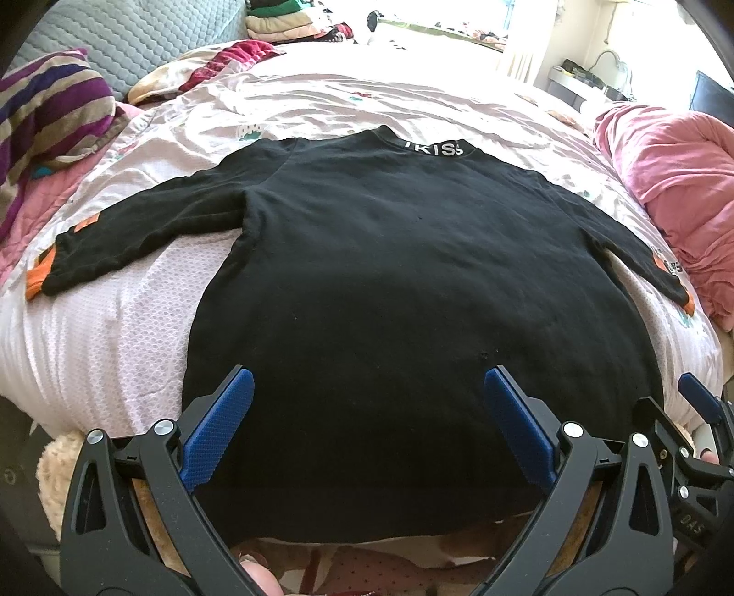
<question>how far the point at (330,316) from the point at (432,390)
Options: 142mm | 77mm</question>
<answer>77mm</answer>
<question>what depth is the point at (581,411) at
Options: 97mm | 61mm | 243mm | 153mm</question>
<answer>153mm</answer>
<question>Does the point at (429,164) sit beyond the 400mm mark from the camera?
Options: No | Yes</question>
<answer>No</answer>
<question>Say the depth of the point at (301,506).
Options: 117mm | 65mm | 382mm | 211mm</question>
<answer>117mm</answer>
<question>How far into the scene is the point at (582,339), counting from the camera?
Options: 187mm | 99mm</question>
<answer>187mm</answer>
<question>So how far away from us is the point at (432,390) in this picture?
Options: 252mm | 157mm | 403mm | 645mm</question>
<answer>157mm</answer>
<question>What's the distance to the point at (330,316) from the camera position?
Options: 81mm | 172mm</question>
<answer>172mm</answer>
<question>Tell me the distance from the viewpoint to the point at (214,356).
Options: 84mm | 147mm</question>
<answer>147mm</answer>
